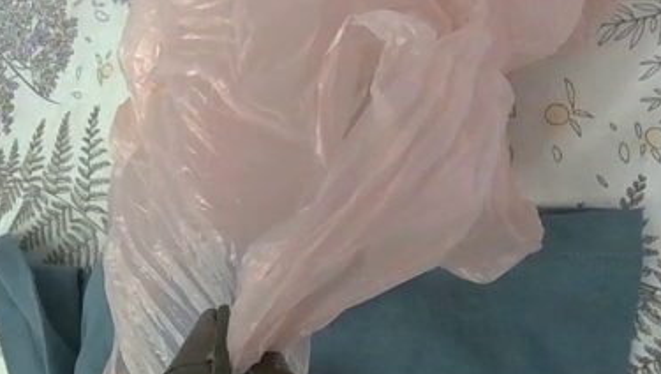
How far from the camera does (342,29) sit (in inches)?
5.73

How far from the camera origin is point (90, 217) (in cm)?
36.6

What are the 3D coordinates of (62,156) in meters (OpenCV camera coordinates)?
(-0.139, -0.016, 0.382)

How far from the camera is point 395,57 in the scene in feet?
0.469

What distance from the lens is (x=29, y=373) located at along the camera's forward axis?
1.150 feet

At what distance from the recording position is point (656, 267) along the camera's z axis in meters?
0.264

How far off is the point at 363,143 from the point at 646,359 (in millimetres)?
167

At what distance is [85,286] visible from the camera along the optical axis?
13.37 inches

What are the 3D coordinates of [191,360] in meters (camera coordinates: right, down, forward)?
(-0.021, 0.026, 0.111)

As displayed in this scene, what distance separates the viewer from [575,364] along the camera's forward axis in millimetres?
262

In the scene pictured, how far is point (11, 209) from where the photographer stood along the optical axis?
389 millimetres

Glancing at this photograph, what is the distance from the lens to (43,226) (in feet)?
1.238

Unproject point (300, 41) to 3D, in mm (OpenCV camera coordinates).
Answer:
(-6, -28, 148)

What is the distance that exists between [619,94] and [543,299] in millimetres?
76
